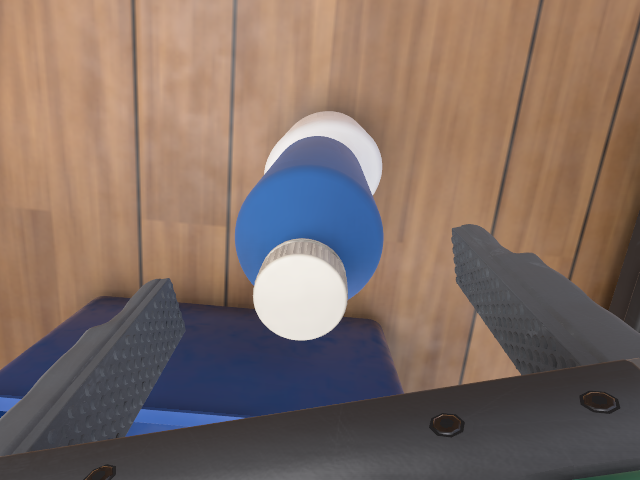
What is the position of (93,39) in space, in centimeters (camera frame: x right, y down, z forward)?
(-29.8, -26.4, 61.5)

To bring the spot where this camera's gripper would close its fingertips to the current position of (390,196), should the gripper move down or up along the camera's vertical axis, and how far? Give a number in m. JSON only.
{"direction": "up", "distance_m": 0.079}

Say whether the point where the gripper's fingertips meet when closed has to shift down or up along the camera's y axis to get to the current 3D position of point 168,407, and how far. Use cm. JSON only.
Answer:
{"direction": "down", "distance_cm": 15.5}

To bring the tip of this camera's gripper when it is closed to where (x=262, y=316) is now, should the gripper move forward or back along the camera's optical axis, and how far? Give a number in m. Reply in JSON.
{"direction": "back", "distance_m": 0.027}

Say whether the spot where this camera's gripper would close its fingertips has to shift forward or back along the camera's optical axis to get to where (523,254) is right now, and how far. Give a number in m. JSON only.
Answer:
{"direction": "back", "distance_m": 0.045}

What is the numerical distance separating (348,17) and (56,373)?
58.7cm

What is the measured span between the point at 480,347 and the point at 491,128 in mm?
342

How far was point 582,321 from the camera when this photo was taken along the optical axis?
100 mm

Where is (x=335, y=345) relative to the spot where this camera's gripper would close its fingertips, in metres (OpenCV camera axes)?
(0.024, 0.128, 0.450)

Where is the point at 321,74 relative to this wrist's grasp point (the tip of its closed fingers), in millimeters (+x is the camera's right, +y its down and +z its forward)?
(4, -237, 439)

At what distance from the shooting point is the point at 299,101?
0.635 meters

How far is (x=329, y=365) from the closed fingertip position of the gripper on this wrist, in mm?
424

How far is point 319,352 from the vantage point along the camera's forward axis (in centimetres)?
61.3

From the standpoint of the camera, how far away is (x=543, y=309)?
0.360 feet

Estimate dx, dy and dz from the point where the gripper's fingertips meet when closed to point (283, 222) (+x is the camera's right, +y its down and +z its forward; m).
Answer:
(-0.012, -0.023, 0.000)

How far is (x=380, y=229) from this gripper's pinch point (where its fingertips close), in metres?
0.044

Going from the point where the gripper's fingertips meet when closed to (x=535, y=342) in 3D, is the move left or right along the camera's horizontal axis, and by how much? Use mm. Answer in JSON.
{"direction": "right", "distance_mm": 53}

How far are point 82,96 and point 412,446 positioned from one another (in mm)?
702

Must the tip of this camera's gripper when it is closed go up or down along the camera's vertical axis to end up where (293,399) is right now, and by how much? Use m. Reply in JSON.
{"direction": "down", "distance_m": 0.158}

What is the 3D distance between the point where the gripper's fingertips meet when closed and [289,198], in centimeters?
3.6
